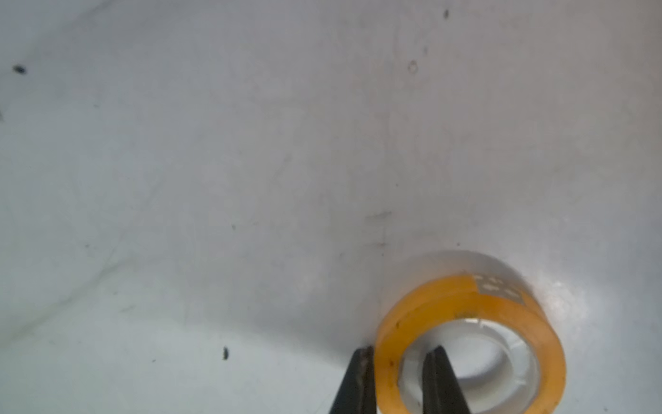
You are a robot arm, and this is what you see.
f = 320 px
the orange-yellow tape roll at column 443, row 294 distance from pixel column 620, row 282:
0.047 m
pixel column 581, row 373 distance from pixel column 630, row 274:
0.033 m
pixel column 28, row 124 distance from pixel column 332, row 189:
0.071 m
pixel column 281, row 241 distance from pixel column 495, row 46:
0.067 m
